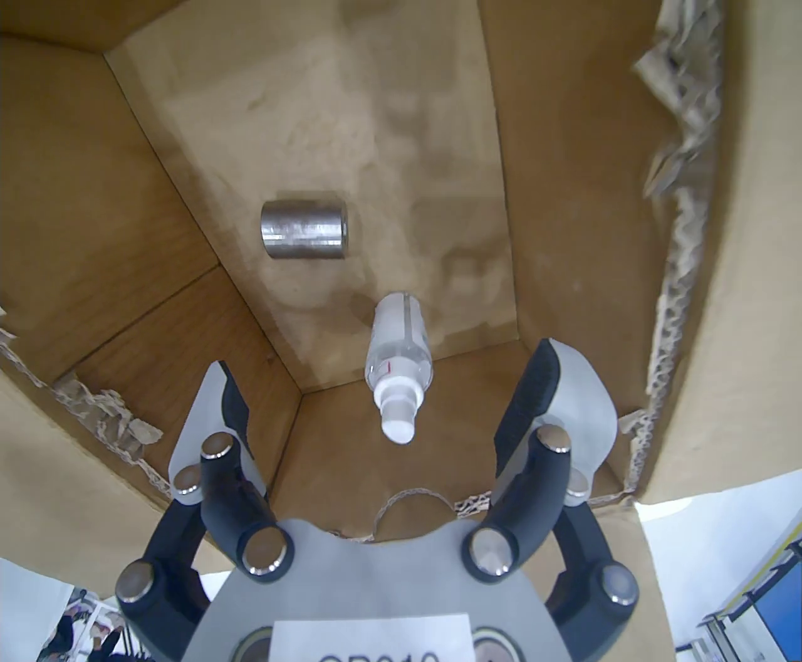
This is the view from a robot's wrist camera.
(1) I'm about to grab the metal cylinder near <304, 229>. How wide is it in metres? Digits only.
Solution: 0.039
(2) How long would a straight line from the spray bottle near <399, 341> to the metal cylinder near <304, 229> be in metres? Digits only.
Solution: 0.095
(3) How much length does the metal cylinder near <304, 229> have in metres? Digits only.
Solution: 0.056
